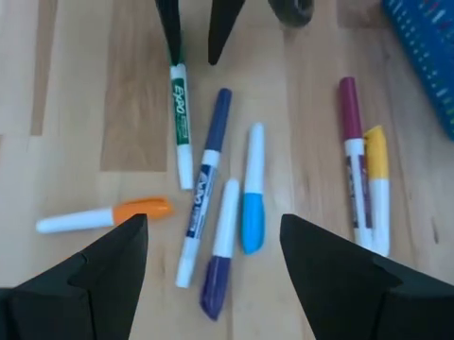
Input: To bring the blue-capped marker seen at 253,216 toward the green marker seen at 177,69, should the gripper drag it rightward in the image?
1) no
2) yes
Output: 1
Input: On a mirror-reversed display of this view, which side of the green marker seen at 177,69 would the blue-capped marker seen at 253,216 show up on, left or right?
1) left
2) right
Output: 1
